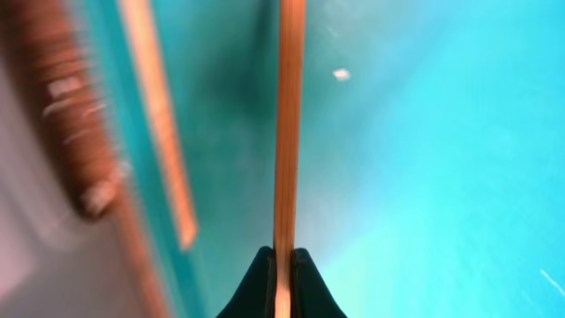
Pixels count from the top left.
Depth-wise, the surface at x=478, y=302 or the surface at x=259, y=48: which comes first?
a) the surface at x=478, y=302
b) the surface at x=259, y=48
b
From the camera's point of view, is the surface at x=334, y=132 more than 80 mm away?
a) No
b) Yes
b
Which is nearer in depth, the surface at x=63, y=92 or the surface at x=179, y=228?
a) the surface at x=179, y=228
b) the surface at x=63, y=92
b
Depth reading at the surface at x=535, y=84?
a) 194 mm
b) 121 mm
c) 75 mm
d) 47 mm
b
